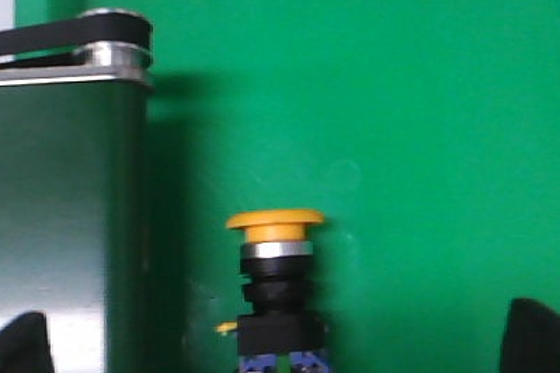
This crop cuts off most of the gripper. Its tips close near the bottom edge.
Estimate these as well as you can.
Input: For this image, determine the depth of the green tray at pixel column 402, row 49. [cm]
Output: 31.6 centimetres
Input: For alignment with the green tray, what lateral step should the arm take? [cm]
Output: 5.4 centimetres right
